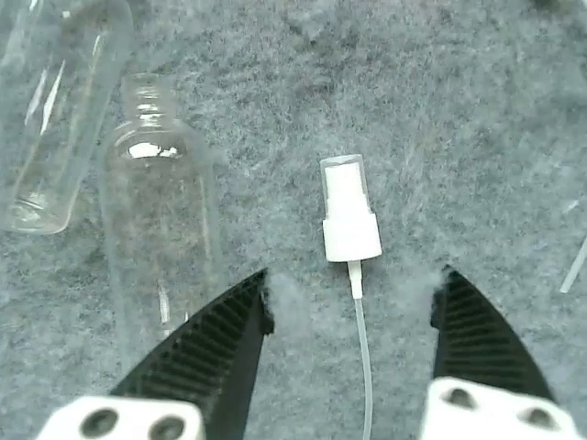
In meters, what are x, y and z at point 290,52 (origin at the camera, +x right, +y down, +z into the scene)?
(-0.001, -0.070, 0.175)

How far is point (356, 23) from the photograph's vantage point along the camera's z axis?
174mm

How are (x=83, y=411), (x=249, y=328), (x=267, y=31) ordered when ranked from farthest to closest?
(x=267, y=31)
(x=249, y=328)
(x=83, y=411)

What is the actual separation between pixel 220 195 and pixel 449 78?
0.361ft

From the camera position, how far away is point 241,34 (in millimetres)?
173

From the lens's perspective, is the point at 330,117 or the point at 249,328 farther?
the point at 330,117

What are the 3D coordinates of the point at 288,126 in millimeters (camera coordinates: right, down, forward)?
(-2, -40, 177)

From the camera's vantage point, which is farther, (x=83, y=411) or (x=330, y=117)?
(x=330, y=117)

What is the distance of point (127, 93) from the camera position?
17.5cm

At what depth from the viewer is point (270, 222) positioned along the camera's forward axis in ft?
0.592

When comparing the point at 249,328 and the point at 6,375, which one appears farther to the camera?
the point at 6,375

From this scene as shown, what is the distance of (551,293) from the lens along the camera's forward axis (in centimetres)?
18.5

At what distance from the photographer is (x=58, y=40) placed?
6.79 inches

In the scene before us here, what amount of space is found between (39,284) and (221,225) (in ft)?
0.272

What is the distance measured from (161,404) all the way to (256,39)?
146mm

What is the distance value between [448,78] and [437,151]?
0.102 feet

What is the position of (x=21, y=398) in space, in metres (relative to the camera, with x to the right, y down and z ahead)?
(-0.122, 0.080, 0.185)

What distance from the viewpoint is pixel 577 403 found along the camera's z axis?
0.624ft

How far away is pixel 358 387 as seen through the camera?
7.37 inches

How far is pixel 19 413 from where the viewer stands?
185 millimetres

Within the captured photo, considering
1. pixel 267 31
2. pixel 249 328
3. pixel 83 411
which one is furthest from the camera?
pixel 267 31

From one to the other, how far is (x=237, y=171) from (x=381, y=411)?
0.126 meters

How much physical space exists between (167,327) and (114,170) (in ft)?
0.237
